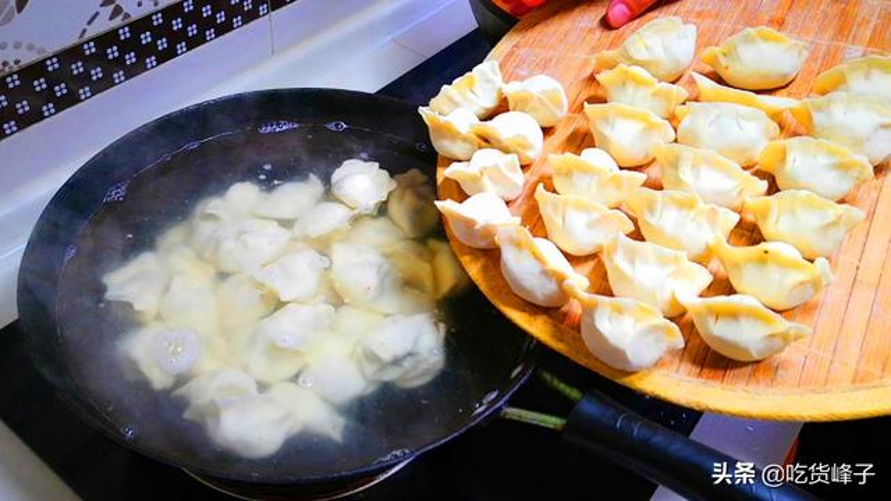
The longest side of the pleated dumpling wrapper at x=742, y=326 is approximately seven centimetres.
